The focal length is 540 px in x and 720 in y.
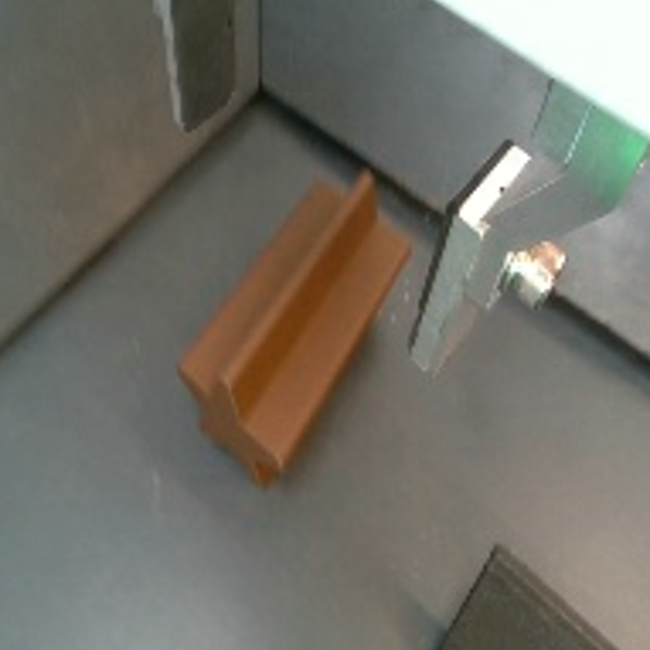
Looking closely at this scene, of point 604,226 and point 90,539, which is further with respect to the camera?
point 604,226

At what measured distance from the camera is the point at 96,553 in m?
0.204

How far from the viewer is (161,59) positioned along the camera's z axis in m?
0.278

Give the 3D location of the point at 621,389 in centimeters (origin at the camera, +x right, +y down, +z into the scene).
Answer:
(13.9, 2.3, 26.5)

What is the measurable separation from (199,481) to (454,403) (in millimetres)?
118

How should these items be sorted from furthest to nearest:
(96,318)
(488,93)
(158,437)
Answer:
(488,93) > (96,318) > (158,437)

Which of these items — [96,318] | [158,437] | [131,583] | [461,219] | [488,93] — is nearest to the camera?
[461,219]

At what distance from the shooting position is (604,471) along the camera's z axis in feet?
0.804

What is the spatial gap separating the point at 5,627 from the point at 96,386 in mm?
81

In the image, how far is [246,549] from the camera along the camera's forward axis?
0.695ft

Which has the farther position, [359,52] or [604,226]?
[359,52]

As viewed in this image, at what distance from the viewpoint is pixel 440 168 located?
0.289 metres

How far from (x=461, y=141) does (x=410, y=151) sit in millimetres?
27

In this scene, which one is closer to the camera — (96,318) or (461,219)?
(461,219)

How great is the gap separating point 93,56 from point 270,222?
110 mm

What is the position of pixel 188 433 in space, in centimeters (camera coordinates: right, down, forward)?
(-6.0, 3.6, 23.0)

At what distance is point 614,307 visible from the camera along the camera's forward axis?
26.5cm

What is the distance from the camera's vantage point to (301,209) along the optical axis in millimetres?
248

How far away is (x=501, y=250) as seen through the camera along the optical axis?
0.361ft

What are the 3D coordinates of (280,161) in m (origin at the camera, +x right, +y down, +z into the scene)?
(-0.026, -0.072, 0.310)

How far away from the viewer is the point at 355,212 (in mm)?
232

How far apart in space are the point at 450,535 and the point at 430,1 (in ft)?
0.672
